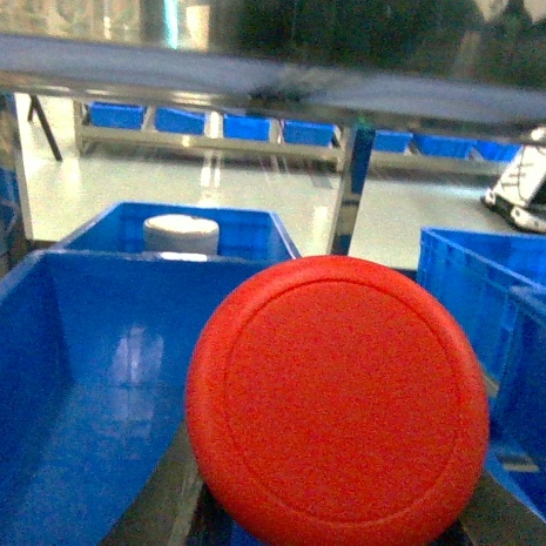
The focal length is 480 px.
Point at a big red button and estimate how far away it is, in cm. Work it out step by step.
Pixel: (337, 399)
Endpoints: (186, 400), (486, 400)
Size in pixels = 486 − 186 = 300 px
True size ≈ 4.1 cm
Distance = focal length × true size / size in pixels = 480 × 4.1 / 300 = 6.6 cm
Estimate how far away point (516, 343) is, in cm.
58.2
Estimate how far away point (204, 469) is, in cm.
6.3
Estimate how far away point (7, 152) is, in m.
0.838
